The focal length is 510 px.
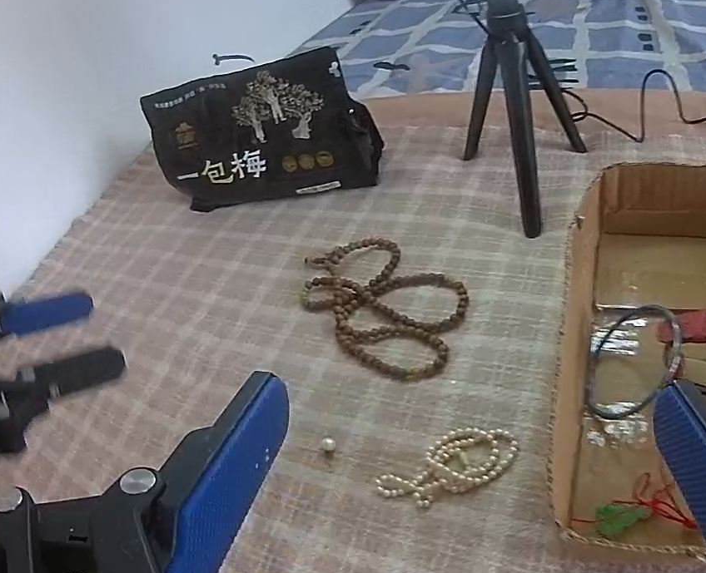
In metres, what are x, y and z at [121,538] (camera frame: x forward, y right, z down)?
(0.068, -0.038, 0.039)

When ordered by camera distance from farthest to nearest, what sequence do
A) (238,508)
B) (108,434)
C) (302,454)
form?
(108,434) → (302,454) → (238,508)

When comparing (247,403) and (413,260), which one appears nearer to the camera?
(247,403)

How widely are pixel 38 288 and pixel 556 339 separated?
585 millimetres

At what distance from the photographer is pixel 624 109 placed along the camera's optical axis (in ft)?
1.569

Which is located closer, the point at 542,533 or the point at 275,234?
the point at 542,533

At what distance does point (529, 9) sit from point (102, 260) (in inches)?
34.00

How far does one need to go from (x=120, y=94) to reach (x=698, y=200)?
756mm

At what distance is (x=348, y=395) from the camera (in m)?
0.333

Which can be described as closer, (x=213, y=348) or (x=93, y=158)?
(x=213, y=348)

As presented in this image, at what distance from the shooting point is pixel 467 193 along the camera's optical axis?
0.451 m

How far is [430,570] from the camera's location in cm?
23.8

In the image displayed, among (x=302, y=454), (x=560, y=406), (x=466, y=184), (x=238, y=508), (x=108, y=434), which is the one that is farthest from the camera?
(x=466, y=184)

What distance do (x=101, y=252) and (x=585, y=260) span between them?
528 millimetres

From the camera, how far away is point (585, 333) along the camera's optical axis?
283 millimetres

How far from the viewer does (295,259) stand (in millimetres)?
454

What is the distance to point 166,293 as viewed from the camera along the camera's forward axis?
1.550 ft

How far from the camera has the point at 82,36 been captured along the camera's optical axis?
601mm

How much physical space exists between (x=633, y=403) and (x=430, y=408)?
123 millimetres

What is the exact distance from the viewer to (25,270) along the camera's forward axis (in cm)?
59.8

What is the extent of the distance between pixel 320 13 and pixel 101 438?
103.5 centimetres

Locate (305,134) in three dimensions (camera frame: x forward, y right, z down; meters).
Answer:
(0.475, -0.049, -0.143)

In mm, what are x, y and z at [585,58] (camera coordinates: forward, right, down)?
(633, 328, -331)
